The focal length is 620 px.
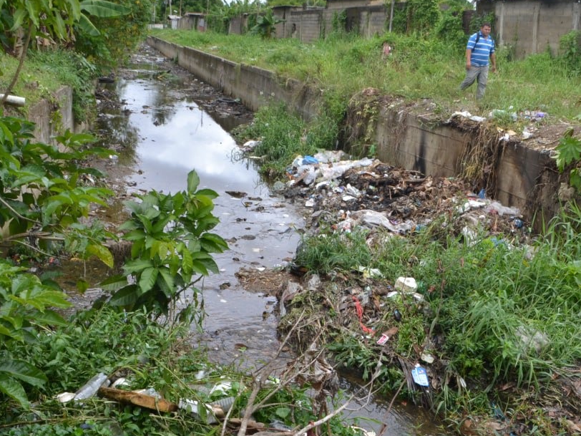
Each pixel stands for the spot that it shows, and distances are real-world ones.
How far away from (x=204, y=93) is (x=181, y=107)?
3164mm

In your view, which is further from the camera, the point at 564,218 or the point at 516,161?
the point at 516,161

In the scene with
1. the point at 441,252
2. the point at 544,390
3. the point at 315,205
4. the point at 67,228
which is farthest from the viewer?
the point at 315,205

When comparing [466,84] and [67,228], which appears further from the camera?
[466,84]

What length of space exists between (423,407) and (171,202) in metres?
2.27

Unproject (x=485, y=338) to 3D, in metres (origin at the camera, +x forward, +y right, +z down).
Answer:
(4.36, 1.39, 0.85)

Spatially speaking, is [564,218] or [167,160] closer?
[564,218]

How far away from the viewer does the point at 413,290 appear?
509cm

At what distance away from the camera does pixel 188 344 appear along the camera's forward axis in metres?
3.91

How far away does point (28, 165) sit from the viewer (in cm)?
272

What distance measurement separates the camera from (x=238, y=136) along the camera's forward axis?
13.3 meters

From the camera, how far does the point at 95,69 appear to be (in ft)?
41.7

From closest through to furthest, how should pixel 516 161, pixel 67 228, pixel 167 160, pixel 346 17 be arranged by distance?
pixel 67 228
pixel 516 161
pixel 167 160
pixel 346 17

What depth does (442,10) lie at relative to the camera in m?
15.5

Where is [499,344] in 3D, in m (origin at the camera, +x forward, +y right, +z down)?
(4.25, 1.45, 0.87)

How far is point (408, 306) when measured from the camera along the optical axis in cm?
484

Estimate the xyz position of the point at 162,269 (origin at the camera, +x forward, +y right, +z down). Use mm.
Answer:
(3393, -684, 276)

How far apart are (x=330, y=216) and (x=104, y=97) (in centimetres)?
1166

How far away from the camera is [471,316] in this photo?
451cm

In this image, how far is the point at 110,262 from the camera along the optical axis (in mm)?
2793

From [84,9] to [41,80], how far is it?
6.00 m

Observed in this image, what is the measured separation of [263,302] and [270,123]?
23.5ft

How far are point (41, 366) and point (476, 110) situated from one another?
650cm
